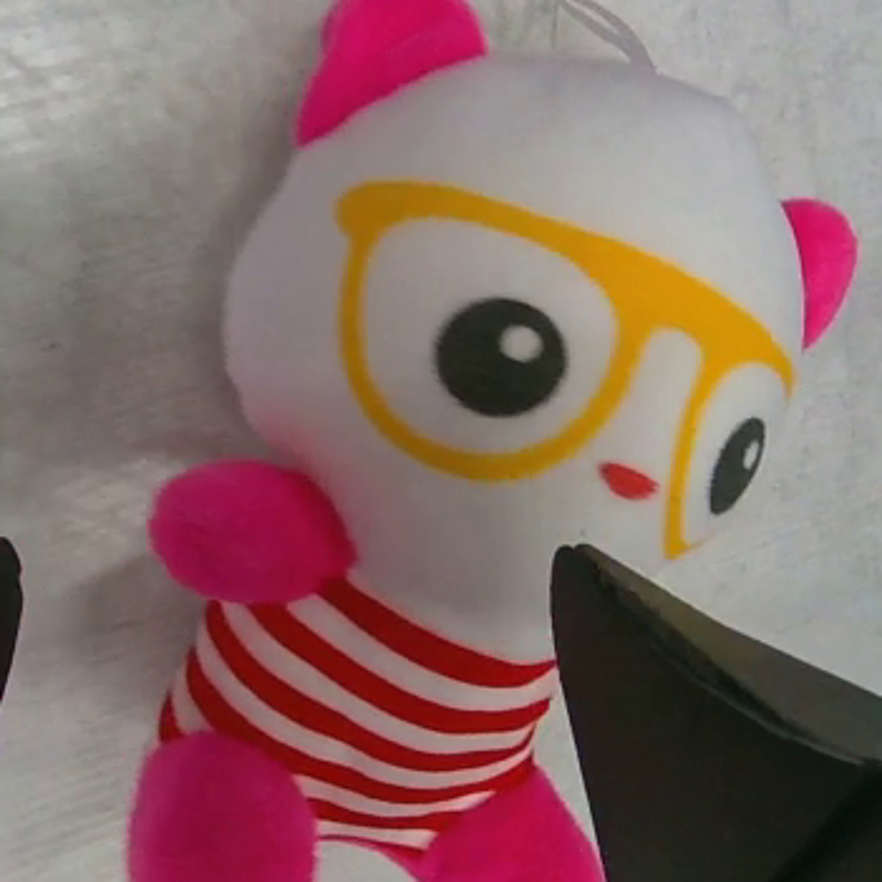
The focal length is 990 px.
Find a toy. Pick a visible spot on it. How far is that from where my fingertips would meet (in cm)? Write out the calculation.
Where the fingertips would meet: at (289, 564), depth ~ 14.9 cm
Toy: at (525, 298), depth ~ 16.4 cm
Ahead = object depth - fingertip depth = 16.4 - 14.9 = 1.5 cm
Right of the fingertips ~ 3.8 cm
Down from the fingertips ~ -4.2 cm
Straight-line distance = sqrt(ahead**2 + right**2 + down**2) = sqrt(1.5**2 + 3.8**2 + (-4.2)**2) = 5.9 cm
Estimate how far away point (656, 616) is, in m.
0.11
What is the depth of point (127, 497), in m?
0.23
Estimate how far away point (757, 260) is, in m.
0.17
